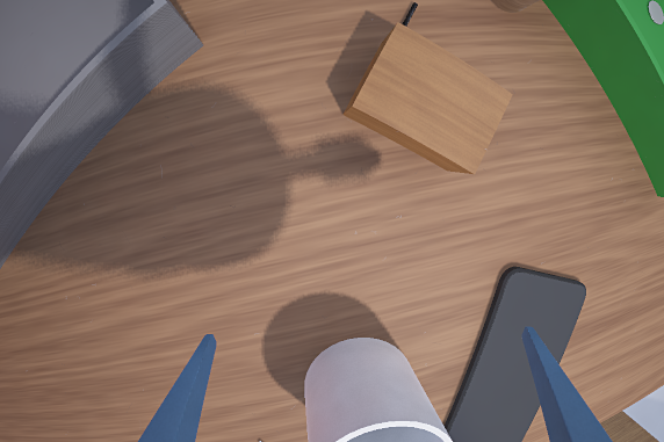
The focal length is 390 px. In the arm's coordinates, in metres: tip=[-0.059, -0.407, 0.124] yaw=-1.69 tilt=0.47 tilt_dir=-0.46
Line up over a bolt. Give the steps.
Bolt: pixel (410, 14)
Spot straight below the gripper: (335, 253)
Error right in the image ≈ 0.044 m
Error up in the image ≈ 0.134 m
Image right, in the arm's axes = (cos(yaw), sin(yaw)) = (cos(-1.69), sin(-1.69)) = (-0.119, -0.993)
Image up, in the arm's axes = (-sin(yaw), cos(yaw)) = (0.993, -0.119)
Move = error right × image right + error up × image up = 0.044 × (-0.119, -0.993) + 0.134 × (0.993, -0.119) = (0.128, -0.060) m
Target = tip + move = (-0.059, -0.407) + (0.128, -0.060) = (0.069, -0.467) m
Length of the move = √(0.128² + (-0.060)²) = 0.141 m
Lined up before moving (within 0.02 m)? 0.141 ≥ 0.02, so no
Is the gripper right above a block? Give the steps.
Block: pixel (428, 101)
Spot straight below the gripper: (335, 253)
Error right in the image ≈ 0.042 m
Error up in the image ≈ 0.079 m
Image right, in the arm's axes = (cos(yaw), sin(yaw)) = (cos(-1.69), sin(-1.69)) = (-0.119, -0.993)
Image up, in the arm's axes = (-sin(yaw), cos(yaw)) = (0.993, -0.119)
Move = error right × image right + error up × image up = 0.042 × (-0.119, -0.993) + 0.079 × (0.993, -0.119) = (0.073, -0.051) m
Target = tip + move = (-0.059, -0.407) + (0.073, -0.051) = (0.014, -0.458) m
Length of the move = √(0.073² + (-0.051)²) = 0.089 m
Lined up (within 0.02 m)? 0.089 ≥ 0.02, so no
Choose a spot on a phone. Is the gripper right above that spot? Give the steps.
Phone: pixel (503, 364)
Spot straight below the gripper: (335, 253)
Error right in the image ≈ 0.109 m
Error up in the image ≈ -0.085 m
Image right, in the arm's axes = (cos(yaw), sin(yaw)) = (cos(-1.69), sin(-1.69)) = (-0.119, -0.993)
Image up, in the arm's axes = (-sin(yaw), cos(yaw)) = (0.993, -0.119)
Move = error right × image right + error up × image up = 0.109 × (-0.119, -0.993) + (-0.085) × (0.993, -0.119) = (-0.097, -0.098) m
Target = tip + move = (-0.059, -0.407) + (-0.097, -0.098) = (-0.156, -0.505) m
Length of the move = √((-0.097)² + (-0.098)²) = 0.138 m
Lined up (within 0.02 m)? 0.138 ≥ 0.02, so no
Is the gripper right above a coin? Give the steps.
Coin: pixel (655, 13)
Spot straight below the gripper: (335, 253)
Error right in the image ≈ 0.257 m
Error up in the image ≈ 0.181 m
Image right, in the arm's axes = (cos(yaw), sin(yaw)) = (cos(-1.69), sin(-1.69)) = (-0.119, -0.993)
Image up, in the arm's axes = (-sin(yaw), cos(yaw)) = (0.993, -0.119)
Move = error right × image right + error up × image up = 0.257 × (-0.119, -0.993) + 0.181 × (0.993, -0.119) = (0.149, -0.277) m
Target = tip + move = (-0.059, -0.407) + (0.149, -0.277) = (0.090, -0.684) m
Length of the move = √(0.149² + (-0.277)²) = 0.315 m
Lined up (within 0.02 m)? 0.315 ≥ 0.02, so no
